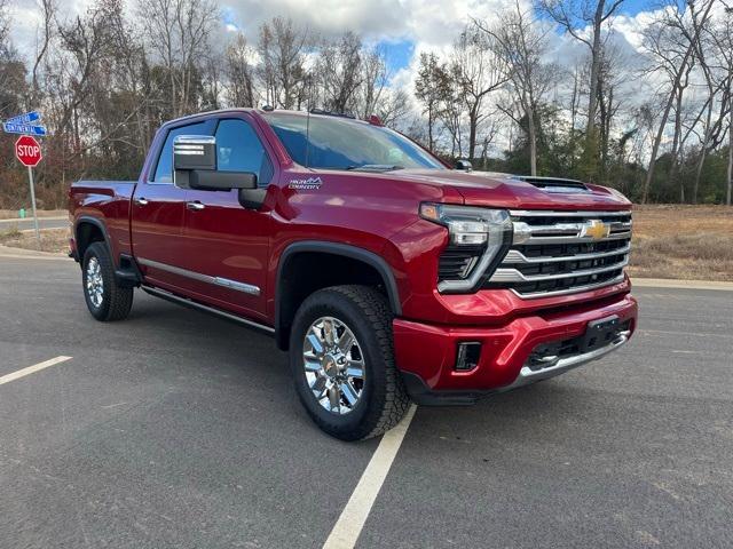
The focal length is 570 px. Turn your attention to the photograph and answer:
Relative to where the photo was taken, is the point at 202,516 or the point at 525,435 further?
the point at 525,435

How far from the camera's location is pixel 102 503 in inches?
105

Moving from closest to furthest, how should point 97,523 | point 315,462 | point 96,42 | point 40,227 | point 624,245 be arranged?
point 97,523 → point 315,462 → point 624,245 → point 40,227 → point 96,42

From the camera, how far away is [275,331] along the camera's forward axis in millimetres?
3746

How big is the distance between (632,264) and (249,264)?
30.8 feet

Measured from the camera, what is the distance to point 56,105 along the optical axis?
3909 centimetres

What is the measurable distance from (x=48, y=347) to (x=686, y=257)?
11588 mm

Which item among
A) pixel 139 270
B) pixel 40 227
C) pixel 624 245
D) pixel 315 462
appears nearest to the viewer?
pixel 315 462

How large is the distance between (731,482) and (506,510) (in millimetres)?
1232

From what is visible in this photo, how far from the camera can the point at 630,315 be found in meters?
3.53

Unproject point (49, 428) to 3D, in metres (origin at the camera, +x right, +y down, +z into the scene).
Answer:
(-1.90, 0.93, 3.44)

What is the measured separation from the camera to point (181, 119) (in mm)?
5012

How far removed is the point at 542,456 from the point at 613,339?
0.83m

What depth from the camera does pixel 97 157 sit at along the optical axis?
40.1m

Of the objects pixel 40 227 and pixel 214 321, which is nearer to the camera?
pixel 214 321

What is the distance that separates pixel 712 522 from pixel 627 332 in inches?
51.3

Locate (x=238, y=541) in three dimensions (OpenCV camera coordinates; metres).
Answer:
(-0.53, 1.12, 2.39)

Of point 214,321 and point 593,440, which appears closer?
point 593,440

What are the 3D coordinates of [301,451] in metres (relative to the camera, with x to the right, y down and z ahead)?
(-0.36, 0.98, 3.18)

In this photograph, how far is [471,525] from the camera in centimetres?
251

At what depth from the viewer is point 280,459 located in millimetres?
3086

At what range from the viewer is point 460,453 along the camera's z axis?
10.4 ft

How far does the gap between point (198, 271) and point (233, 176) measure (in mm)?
1192
